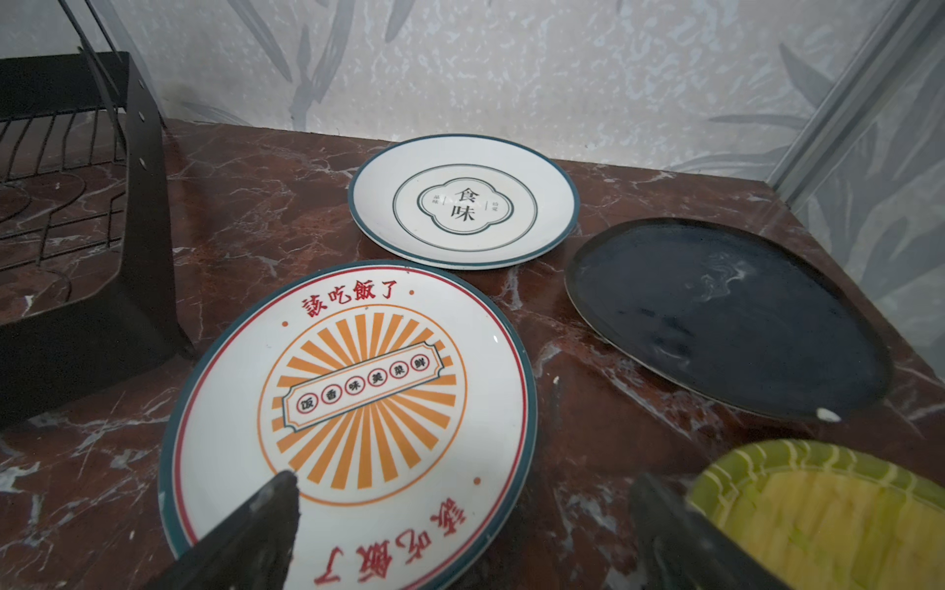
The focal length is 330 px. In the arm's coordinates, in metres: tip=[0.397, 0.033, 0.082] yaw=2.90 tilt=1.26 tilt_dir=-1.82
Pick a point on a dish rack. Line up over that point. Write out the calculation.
Dish rack: at (90, 328)
Going straight down, the gripper lands at: (457, 537)
Error right in the picture ≈ -0.163 m
Error up in the picture ≈ 0.059 m
Picture right, in the arm's axes = (cos(yaw), sin(yaw)) = (cos(2.90), sin(2.90)) = (-0.971, 0.239)
Picture up, in the arm's axes = (-sin(yaw), cos(yaw)) = (-0.239, -0.971)
Move = error right × picture right + error up × picture up = -0.163 × (-0.971, 0.239) + 0.059 × (-0.239, -0.971) = (0.144, -0.096) m
Target = tip + move = (0.397, 0.033) + (0.144, -0.096) = (0.541, -0.063) m
Distance to move = √(0.144² + (-0.096)²) = 0.173 m
Lined up before moving (within 0.02 m)? 0.173 ≥ 0.02, so no
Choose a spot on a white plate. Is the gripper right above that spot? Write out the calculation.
White plate: at (464, 201)
Going straight down, the gripper lands at: (457, 537)
Error right in the picture ≈ 0.001 m
Error up in the picture ≈ 0.250 m
Picture right, in the arm's axes = (cos(yaw), sin(yaw)) = (cos(2.90), sin(2.90)) = (-0.971, 0.239)
Picture up, in the arm's axes = (-sin(yaw), cos(yaw)) = (-0.239, -0.971)
Move = error right × picture right + error up × picture up = 0.001 × (-0.971, 0.239) + 0.250 × (-0.239, -0.971) = (-0.061, -0.243) m
Target = tip + move = (0.397, 0.033) + (-0.061, -0.243) = (0.336, -0.210) m
Distance to move = √((-0.061)² + (-0.243)²) = 0.251 m
Lined up (within 0.02 m)? 0.251 ≥ 0.02, so no
